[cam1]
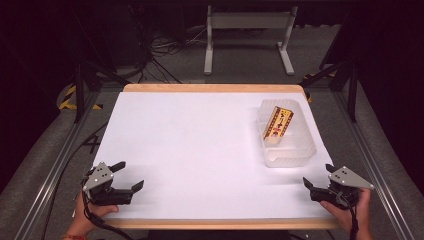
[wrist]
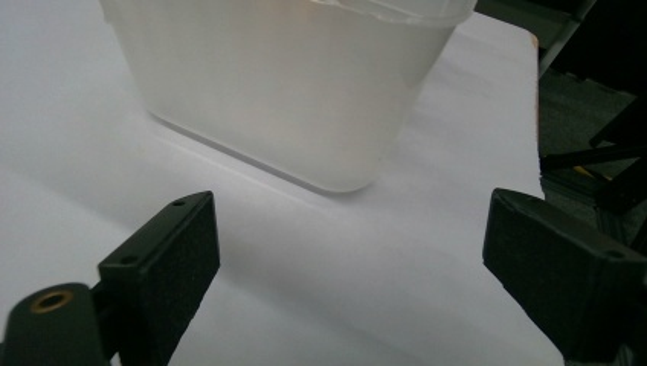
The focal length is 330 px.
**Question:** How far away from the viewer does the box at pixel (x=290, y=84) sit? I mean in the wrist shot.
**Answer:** About 12.2cm.

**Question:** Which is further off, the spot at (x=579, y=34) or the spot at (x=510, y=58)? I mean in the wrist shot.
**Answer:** The spot at (x=579, y=34), by depth.

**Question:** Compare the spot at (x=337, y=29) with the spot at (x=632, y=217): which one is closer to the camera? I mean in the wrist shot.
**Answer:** The spot at (x=337, y=29), by the look of it.

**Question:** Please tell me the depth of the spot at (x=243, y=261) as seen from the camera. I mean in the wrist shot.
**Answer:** Roughly 13.8cm.

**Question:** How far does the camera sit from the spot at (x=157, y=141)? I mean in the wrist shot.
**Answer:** It's about 17.3cm away.

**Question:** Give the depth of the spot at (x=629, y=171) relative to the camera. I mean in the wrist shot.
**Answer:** That's 114.7cm.

